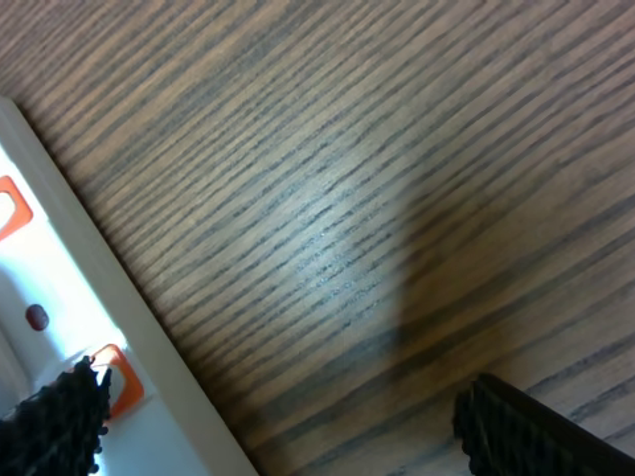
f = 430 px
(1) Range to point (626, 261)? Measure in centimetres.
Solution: 10.6 cm
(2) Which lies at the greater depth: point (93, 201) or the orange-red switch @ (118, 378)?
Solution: point (93, 201)
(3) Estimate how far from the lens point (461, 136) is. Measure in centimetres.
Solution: 11.2 cm
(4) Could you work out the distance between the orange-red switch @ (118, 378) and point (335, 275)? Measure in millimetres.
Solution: 61 mm
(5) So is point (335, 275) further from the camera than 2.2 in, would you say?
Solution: yep
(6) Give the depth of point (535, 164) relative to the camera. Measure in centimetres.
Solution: 10.9 cm
